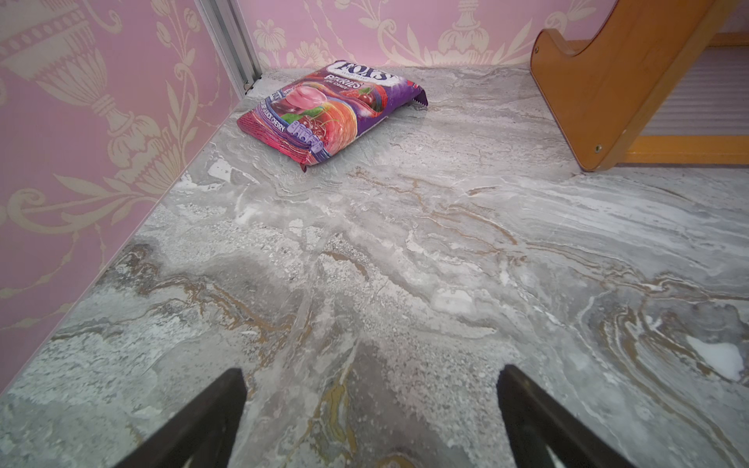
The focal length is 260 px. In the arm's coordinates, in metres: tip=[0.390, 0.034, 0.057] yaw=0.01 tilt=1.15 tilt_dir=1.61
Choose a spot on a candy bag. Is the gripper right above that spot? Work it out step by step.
Candy bag: pixel (321, 111)
Spot straight below the gripper: (377, 400)
Offset right in the image: about -0.046 m
Offset up in the image: about 0.202 m
Image right, in the arm's axes = (cos(yaw), sin(yaw)) = (cos(0.01), sin(0.01)) = (1.000, 0.010)
Image up, in the arm's axes = (-sin(yaw), cos(yaw)) = (-0.010, 1.000)
Move = offset right * image right + offset up * image up = -0.046 * (1.000, 0.010) + 0.202 * (-0.010, 1.000) = (-0.048, 0.202) m
Target = tip + move = (0.390, 0.034) + (-0.048, 0.202) = (0.342, 0.236) m
Length of the move = sqrt((-0.048)^2 + 0.202^2) = 0.208 m
Lined up (within 0.02 m)? 0.208 >= 0.02, so no
